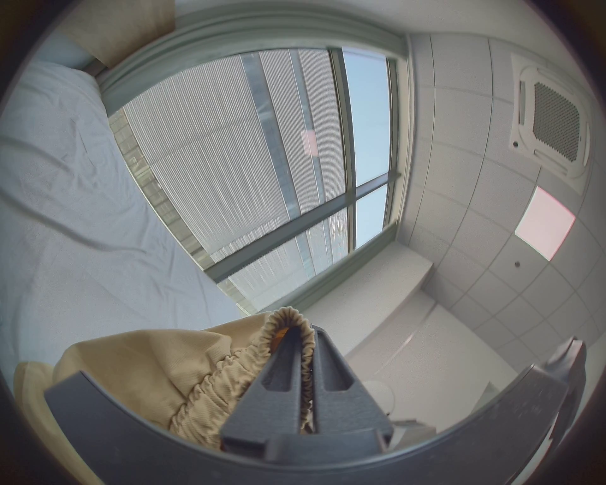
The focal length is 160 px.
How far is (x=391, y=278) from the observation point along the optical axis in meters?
2.132

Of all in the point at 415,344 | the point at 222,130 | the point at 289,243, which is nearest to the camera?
the point at 222,130

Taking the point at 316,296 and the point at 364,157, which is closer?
the point at 364,157

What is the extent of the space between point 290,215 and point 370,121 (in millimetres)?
1353

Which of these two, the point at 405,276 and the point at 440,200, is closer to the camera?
the point at 440,200

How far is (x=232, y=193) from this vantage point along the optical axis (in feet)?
3.605

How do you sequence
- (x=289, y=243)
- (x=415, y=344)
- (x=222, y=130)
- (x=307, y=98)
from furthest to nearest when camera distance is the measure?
(x=415, y=344)
(x=289, y=243)
(x=307, y=98)
(x=222, y=130)

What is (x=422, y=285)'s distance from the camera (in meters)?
2.486

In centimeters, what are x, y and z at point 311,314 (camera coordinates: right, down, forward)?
(11.5, 90.2, 197.0)

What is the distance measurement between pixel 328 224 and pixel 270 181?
2.703 ft

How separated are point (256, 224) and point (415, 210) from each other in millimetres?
2125

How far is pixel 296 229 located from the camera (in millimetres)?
1467

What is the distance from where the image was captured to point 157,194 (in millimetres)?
771

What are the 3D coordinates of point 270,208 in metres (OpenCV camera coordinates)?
(-0.276, -0.286, 1.346)

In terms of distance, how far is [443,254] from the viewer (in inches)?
74.99

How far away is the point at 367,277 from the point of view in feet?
7.270

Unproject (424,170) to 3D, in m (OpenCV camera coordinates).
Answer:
(1.486, -0.889, 1.619)

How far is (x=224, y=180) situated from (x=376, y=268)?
7.289 feet

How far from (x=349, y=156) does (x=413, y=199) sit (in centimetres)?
121.3

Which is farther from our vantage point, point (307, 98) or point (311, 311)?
point (311, 311)

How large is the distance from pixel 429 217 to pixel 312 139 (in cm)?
182.3

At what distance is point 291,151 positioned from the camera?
118.9 centimetres

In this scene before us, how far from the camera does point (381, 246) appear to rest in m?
2.431
